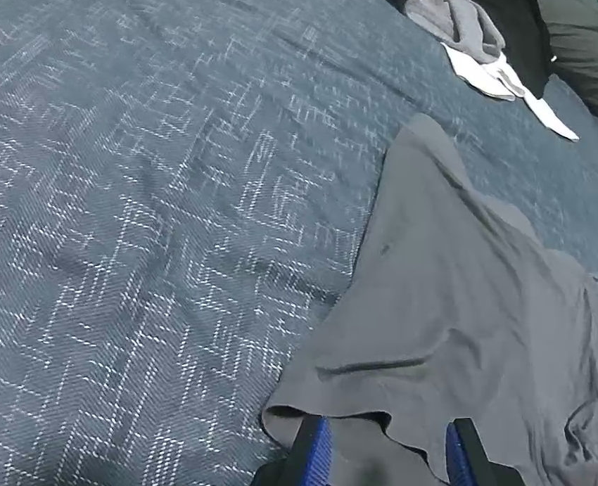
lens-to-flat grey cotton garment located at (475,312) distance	8.9 inches
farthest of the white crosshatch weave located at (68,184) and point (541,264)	point (541,264)
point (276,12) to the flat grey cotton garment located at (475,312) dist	10.4 inches
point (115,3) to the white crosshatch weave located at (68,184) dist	5.6 inches
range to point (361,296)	7.7 inches
